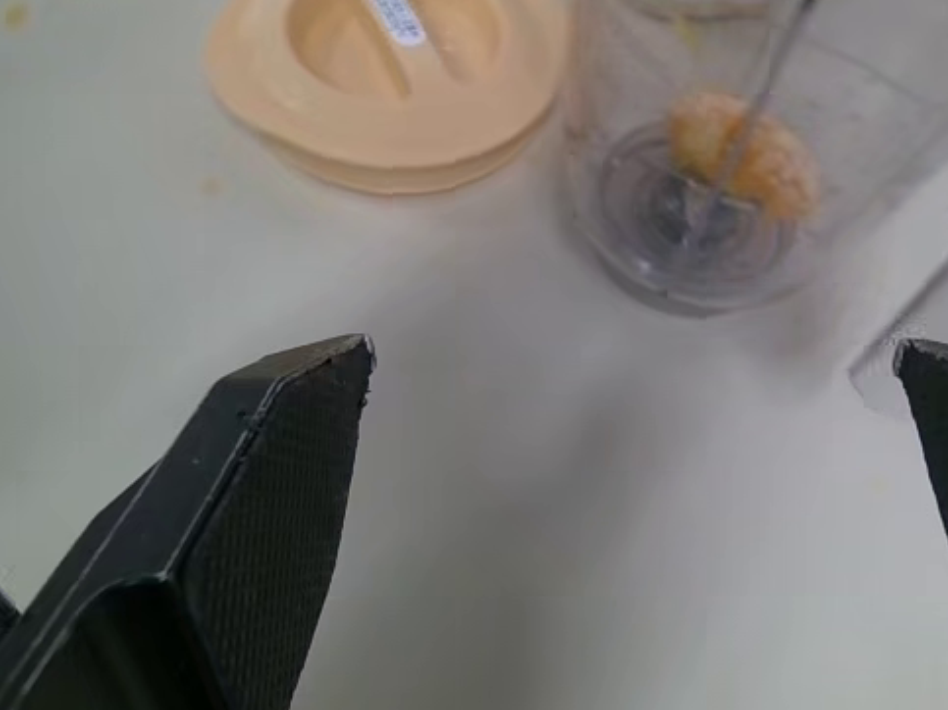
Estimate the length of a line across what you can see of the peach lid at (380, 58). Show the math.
True size ~ 13.1 cm
Edge pixels: (218, 18), (549, 101)
Size in the image = sqrt((549 - 218)**2 + (101 - 18)**2) = 341 px
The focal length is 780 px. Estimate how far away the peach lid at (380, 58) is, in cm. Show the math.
Distance = focal length * true size / size in the image = 780 * 13.1 / 341 = 30.0 cm
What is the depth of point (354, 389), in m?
0.095
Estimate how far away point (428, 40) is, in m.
0.300
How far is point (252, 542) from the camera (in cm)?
6.5
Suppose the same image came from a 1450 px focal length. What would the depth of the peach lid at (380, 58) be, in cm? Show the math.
Distance = focal length * true size / size in the image = 1450 * 13.1 / 341 = 55.7 cm
